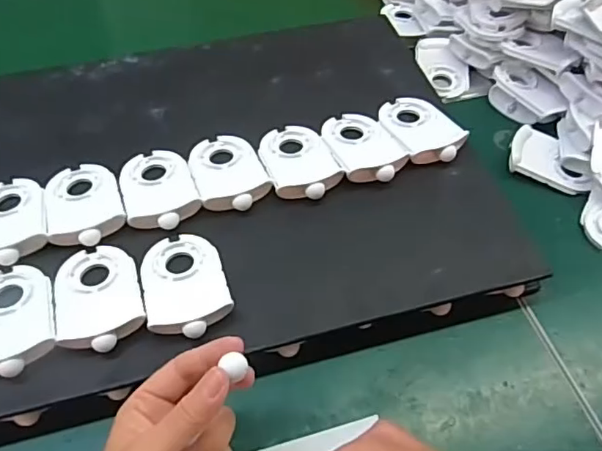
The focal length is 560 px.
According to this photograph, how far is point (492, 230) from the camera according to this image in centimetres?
44.6

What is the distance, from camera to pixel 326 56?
57.6cm

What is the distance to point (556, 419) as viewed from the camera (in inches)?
15.08

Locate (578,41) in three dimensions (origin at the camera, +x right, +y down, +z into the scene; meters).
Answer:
(0.268, -0.178, 0.535)

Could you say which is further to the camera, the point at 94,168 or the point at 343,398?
the point at 94,168

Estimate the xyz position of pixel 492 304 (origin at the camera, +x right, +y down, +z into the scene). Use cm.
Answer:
(15.0, 6.2, 43.4)

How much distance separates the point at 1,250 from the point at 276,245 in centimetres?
20.6

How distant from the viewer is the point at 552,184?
512mm

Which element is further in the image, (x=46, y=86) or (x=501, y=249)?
(x=46, y=86)

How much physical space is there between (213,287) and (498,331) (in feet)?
0.72

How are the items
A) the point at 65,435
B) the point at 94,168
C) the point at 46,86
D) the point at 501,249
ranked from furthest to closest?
the point at 46,86 > the point at 94,168 > the point at 501,249 > the point at 65,435

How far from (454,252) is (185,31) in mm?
1215

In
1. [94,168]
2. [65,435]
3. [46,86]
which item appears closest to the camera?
[65,435]

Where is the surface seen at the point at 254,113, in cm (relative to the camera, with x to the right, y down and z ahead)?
(-4.4, -10.6, 52.5)

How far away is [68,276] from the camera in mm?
413

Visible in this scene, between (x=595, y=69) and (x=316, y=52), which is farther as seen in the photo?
(x=316, y=52)

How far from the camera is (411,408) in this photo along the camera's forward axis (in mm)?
388

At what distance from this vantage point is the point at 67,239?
1.407 feet

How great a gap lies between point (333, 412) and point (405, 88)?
0.32 metres

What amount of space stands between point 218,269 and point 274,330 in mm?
63

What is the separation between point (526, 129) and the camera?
21.24 inches

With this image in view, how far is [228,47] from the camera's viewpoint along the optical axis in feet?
1.96

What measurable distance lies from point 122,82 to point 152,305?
27.3 cm
